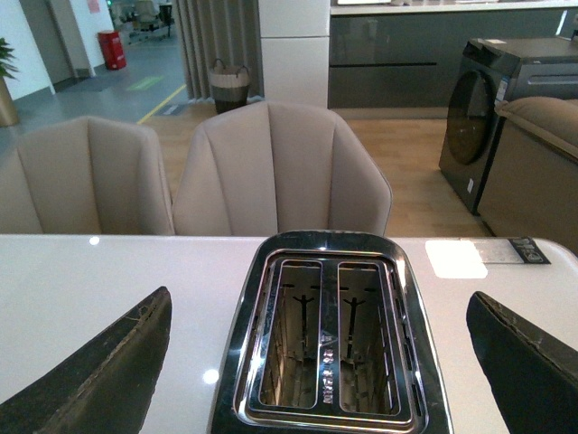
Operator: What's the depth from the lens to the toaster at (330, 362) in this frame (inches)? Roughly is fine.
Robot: Somewhere near 10 inches.
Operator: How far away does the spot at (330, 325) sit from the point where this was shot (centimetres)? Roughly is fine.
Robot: Somewhere near 28 centimetres.
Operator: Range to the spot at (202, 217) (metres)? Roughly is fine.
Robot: It's 0.81 metres away.
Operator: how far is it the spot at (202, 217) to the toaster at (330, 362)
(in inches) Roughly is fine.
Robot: About 24 inches apart.
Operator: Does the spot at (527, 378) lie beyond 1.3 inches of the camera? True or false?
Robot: True.
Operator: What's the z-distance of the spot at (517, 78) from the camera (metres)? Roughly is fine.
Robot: I'd estimate 1.69 metres.
